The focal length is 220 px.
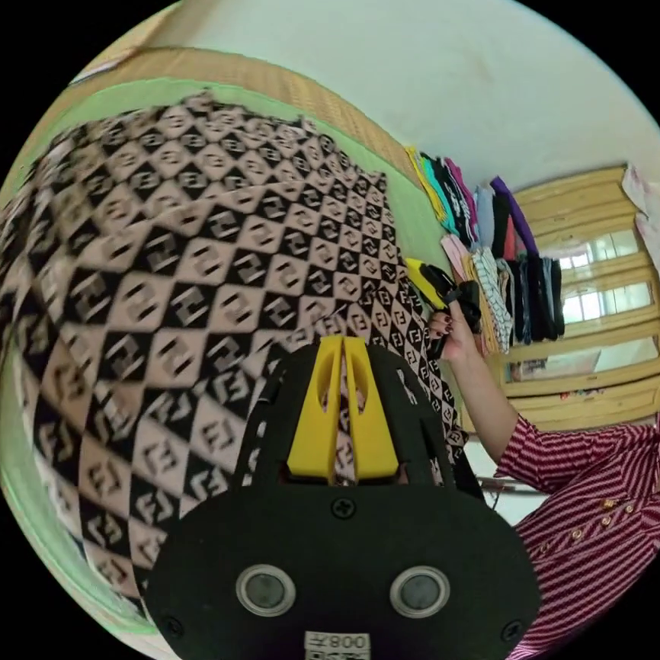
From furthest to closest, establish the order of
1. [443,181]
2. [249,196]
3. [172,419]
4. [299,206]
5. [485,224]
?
[485,224], [443,181], [299,206], [249,196], [172,419]

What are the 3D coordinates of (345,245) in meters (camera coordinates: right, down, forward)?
(0.022, -0.124, 0.305)

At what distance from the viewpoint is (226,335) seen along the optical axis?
178 mm

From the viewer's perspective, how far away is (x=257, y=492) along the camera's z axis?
0.156 ft

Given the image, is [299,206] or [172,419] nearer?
[172,419]

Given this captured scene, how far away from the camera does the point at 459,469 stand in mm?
343

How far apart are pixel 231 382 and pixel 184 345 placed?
0.050m

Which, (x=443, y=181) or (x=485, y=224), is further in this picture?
(x=485, y=224)

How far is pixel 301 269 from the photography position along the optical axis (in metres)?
0.246

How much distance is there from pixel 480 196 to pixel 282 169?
1.147 meters

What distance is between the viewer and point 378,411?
7.7cm

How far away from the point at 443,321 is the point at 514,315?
876 millimetres

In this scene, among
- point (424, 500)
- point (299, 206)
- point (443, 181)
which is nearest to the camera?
point (424, 500)

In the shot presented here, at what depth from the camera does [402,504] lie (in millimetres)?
43

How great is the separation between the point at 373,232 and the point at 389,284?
9.9 centimetres

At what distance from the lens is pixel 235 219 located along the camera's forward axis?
0.656 ft

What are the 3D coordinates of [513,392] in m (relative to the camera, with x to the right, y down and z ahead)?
(1.554, 0.500, 1.366)

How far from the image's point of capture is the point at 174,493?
0.377ft

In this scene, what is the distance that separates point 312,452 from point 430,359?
38.6 centimetres

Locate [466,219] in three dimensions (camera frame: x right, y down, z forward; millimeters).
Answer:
(529, -452, 688)

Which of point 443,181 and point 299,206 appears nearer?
point 299,206

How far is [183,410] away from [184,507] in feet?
0.280

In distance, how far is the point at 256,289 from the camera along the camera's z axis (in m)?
0.205
